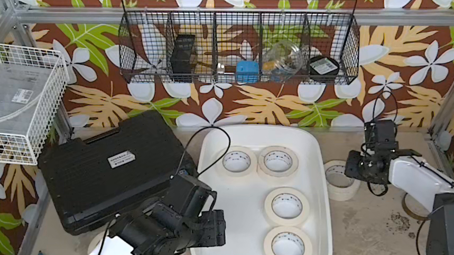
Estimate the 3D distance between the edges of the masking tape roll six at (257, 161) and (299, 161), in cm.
12.2
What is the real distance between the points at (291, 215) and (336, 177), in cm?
19.3
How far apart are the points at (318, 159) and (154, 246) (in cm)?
63.4
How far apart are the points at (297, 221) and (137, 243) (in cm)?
55.0
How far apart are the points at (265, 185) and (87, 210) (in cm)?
47.4
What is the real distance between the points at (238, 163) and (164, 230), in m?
0.61
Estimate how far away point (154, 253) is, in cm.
53.8
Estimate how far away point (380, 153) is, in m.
0.79
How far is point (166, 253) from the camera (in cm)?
55.4
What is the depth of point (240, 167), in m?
1.12
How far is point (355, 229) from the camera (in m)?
1.01
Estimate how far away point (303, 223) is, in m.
1.01
